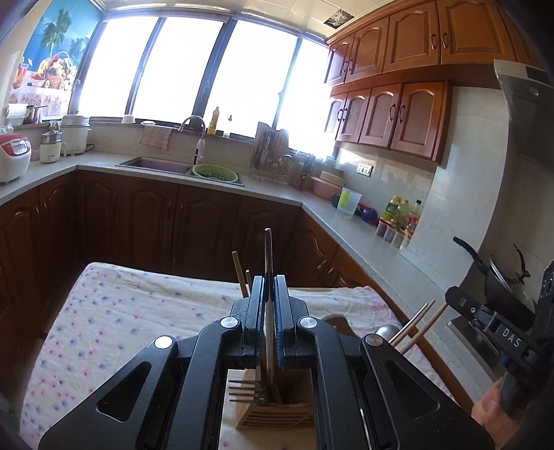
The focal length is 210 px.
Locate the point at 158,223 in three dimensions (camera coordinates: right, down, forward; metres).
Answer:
(-0.637, -0.024, 1.150)

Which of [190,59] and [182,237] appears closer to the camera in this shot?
[182,237]

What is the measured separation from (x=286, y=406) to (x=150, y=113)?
206.5 centimetres

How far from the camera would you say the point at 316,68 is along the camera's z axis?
1.599m

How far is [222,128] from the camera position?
1.599 meters

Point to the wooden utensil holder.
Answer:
(277, 415)

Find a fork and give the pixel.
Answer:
[268,256]

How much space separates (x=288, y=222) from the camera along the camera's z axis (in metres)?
1.321

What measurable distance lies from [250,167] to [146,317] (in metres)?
1.349

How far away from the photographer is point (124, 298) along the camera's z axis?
33.4 cm

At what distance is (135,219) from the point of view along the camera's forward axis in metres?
1.105

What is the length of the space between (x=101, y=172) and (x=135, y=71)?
3.778ft

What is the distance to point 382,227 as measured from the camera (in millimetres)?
1037

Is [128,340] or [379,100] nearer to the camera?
[128,340]

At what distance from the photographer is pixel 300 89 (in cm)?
167.1

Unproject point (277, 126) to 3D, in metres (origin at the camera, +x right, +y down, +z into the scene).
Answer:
(0.100, -0.911, 1.779)

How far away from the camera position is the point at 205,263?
4.342ft

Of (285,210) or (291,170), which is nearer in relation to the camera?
(285,210)

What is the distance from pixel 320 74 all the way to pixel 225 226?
1677mm
